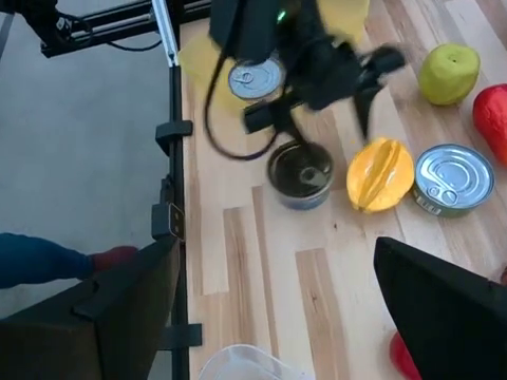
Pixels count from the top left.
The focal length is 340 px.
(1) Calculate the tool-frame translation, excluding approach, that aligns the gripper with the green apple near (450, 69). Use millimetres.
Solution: right: 248; up: 50
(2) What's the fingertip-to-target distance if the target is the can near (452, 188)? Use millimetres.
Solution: 367
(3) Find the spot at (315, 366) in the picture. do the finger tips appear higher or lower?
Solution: higher
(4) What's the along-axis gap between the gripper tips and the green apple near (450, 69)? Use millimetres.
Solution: 359
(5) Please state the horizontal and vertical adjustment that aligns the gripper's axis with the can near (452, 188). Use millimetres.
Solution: right: 230; down: 79
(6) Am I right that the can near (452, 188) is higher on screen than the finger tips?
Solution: yes
